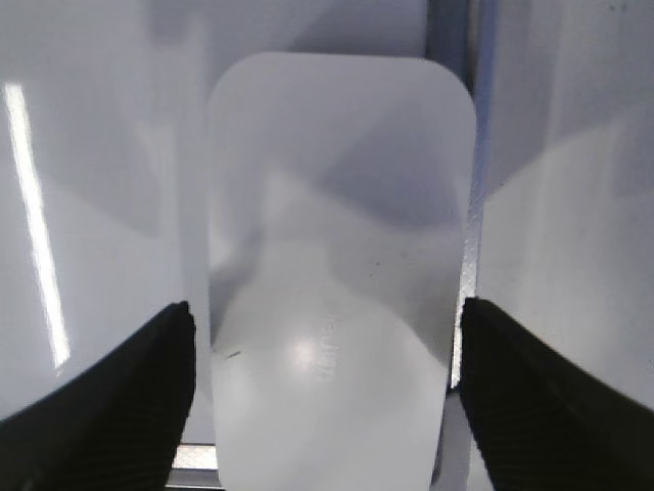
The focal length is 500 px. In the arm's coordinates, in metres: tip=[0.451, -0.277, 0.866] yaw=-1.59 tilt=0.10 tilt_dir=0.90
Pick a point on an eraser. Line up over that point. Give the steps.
Eraser: pixel (337, 205)
Spot straight below the gripper: (327, 306)
Gap right in the image ~ 0.002 m
Gap up in the image ~ 0.027 m
Image right, in the arm's axes = (cos(yaw), sin(yaw)) = (cos(-1.59), sin(-1.59)) = (-0.019, -1.000)
Image up, in the arm's axes = (-sin(yaw), cos(yaw)) = (1.000, -0.019)
Move = gap right * image right + gap up * image up = 0.002 * (-0.019, -1.000) + 0.027 * (1.000, -0.019) = (0.027, -0.003) m
New position = tip + move = (0.451, -0.277) + (0.027, -0.003) = (0.478, -0.280) m
Distance to move = sqrt(0.027**2 + (-0.003)**2) = 0.027 m
Lined up to begin with (within 0.02 m)? 0.027 >= 0.02, so no
